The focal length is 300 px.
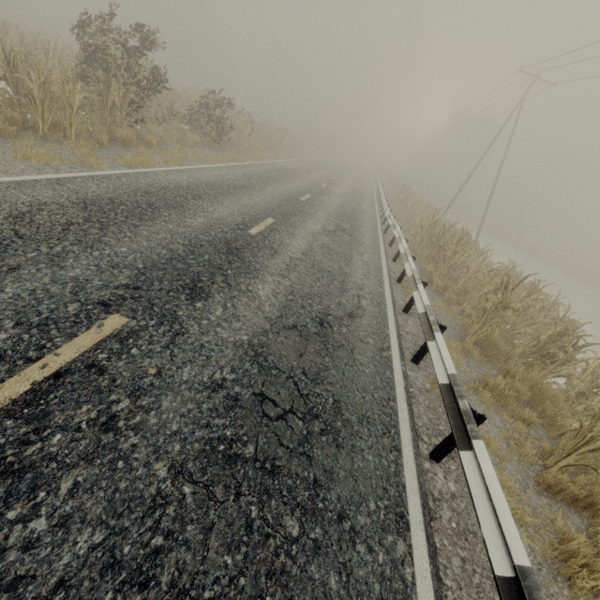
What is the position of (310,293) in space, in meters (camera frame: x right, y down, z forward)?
(0.20, -0.12, 5.70)

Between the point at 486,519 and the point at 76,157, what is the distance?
10.1 metres

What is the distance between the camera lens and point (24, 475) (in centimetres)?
194

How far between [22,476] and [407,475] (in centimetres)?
333

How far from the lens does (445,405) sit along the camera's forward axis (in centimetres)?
354

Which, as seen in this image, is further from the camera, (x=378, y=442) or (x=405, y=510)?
(x=378, y=442)

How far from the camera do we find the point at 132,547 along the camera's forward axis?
187 centimetres

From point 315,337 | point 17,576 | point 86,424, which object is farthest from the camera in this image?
point 315,337

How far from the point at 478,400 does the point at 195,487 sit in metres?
5.04

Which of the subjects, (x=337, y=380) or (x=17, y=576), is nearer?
(x=17, y=576)

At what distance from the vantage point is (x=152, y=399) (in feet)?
8.89

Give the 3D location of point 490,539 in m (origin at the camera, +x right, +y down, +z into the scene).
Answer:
(1.46, 1.83, 2.29)

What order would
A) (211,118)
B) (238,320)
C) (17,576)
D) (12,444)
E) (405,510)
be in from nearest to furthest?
(17,576) < (12,444) < (405,510) < (238,320) < (211,118)

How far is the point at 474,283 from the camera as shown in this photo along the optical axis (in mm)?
9734

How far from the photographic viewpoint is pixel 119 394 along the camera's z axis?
2631 mm

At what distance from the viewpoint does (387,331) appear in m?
5.86

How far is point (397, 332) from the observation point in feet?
20.0

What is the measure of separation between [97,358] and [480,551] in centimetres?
424

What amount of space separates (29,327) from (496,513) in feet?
14.2

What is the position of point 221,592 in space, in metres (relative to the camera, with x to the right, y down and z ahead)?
(-0.49, 1.84, 1.88)

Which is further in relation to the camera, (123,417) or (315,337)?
(315,337)
